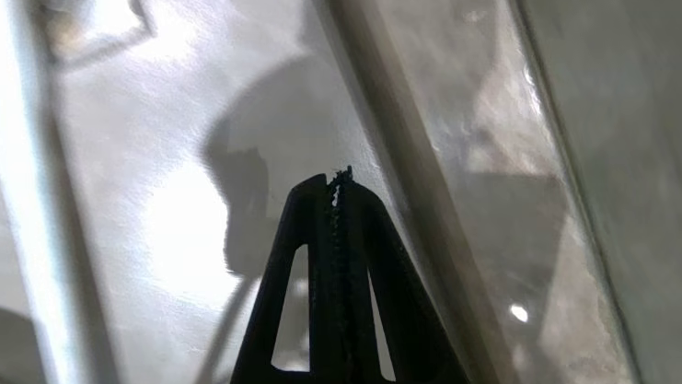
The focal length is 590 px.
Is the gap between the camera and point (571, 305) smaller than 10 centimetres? no
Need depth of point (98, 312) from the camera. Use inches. 9 inches
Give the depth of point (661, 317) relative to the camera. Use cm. 20 centimetres
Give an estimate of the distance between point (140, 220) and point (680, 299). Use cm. 20 centimetres
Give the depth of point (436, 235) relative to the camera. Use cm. 20 centimetres
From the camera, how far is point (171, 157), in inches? 9 inches
